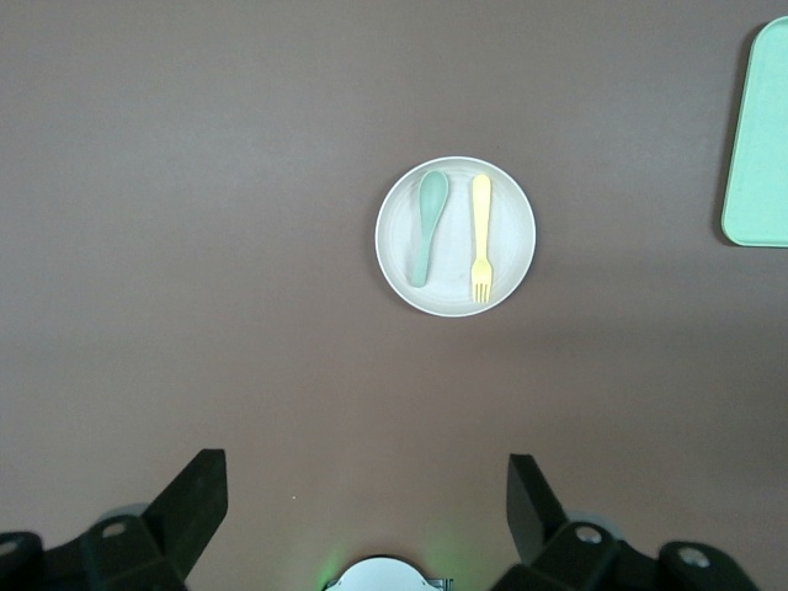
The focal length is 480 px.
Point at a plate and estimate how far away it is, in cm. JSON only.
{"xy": [452, 277], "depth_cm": 62.6}
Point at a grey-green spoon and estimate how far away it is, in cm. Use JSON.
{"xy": [426, 228], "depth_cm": 60.6}
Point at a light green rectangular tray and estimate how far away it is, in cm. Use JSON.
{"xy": [756, 137], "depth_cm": 58.1}
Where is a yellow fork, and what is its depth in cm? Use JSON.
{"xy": [480, 237], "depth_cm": 60.7}
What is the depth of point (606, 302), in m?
0.633
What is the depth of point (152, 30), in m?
0.574
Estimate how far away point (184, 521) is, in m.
0.121
